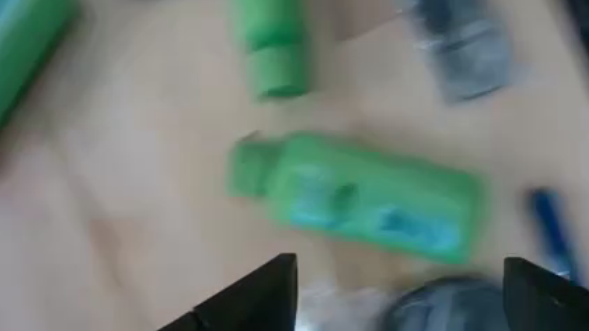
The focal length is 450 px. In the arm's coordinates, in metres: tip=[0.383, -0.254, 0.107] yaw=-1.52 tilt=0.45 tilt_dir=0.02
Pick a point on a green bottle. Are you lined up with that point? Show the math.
Green bottle: at (402, 203)
Where the gripper would land: (381, 271)
Gap right in the picture ≈ 0.006 m
Gap up in the picture ≈ 0.027 m
Picture right, in the arm's axes = (cos(yaw), sin(yaw)) = (cos(-1.52), sin(-1.52)) = (0.051, -0.999)
Picture up, in the arm's axes = (-sin(yaw), cos(yaw)) = (0.999, 0.051)
Move = gap right × picture right + gap up × picture up = 0.006 × (0.051, -0.999) + 0.027 × (0.999, 0.051) = (0.027, -0.005) m
New position = tip + move = (0.383, -0.254) + (0.027, -0.005) = (0.410, -0.259) m
Length of the move = √(0.027² + (-0.005)²) = 0.027 m
Lined up (within 0.02 m)? 0.027 ≥ 0.02, so no
